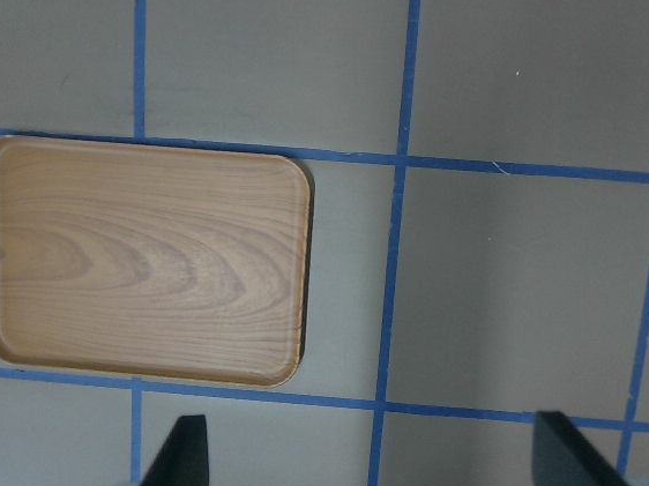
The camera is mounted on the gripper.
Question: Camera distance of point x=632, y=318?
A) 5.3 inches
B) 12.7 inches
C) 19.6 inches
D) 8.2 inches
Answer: C)

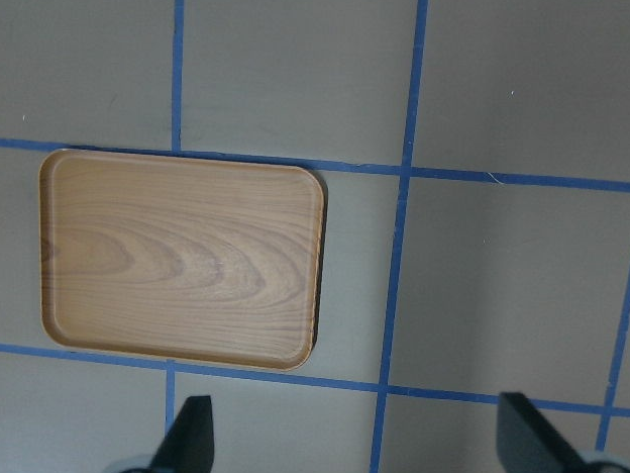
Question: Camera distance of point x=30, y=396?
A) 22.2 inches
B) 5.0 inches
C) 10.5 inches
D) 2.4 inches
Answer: A)

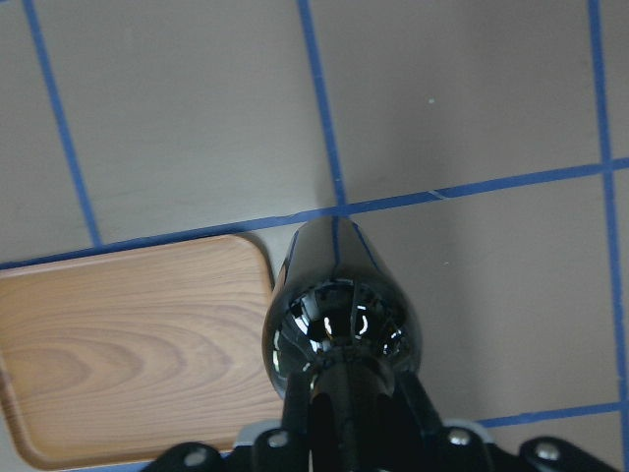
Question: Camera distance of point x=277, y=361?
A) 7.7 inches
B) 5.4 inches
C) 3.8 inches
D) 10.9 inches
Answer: A)

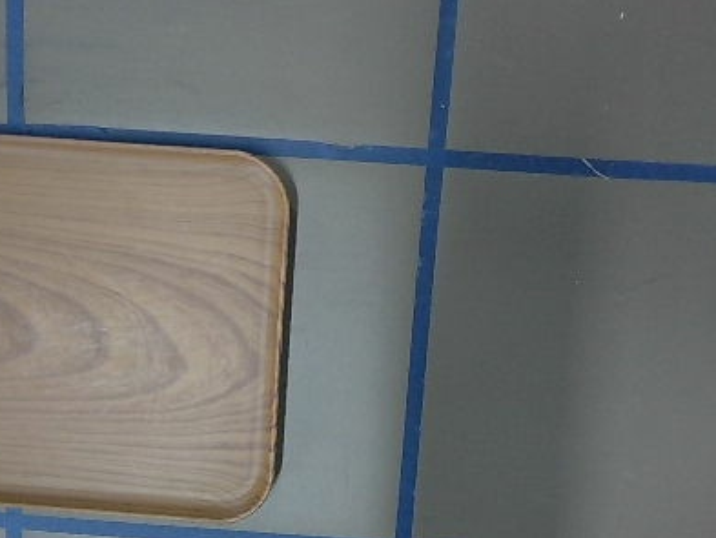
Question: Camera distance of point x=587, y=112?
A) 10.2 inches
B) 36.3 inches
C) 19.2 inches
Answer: C)

